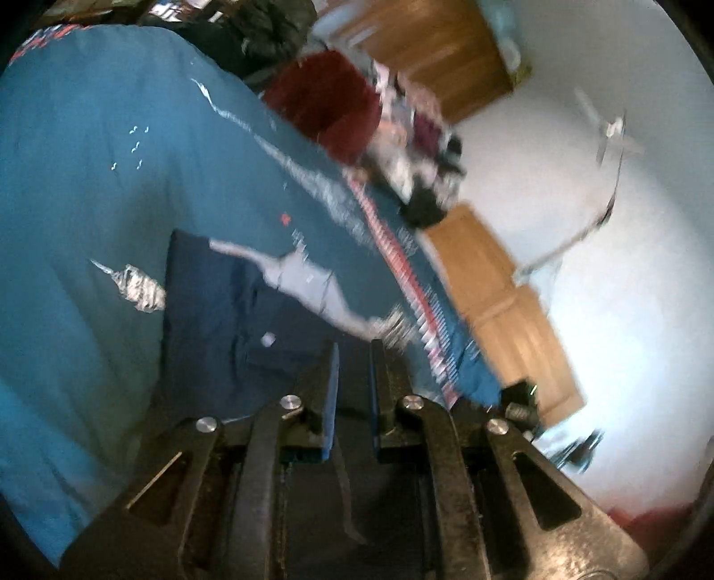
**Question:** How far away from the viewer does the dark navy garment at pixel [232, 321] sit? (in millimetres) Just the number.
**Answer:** 272

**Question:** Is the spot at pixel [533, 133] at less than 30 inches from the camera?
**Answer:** No.

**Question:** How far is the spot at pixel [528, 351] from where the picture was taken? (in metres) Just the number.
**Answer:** 1.056

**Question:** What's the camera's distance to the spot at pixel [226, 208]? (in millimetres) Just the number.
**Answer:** 375

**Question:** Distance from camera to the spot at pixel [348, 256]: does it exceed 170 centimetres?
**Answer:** No.

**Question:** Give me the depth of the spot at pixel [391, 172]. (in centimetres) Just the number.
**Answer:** 141.1

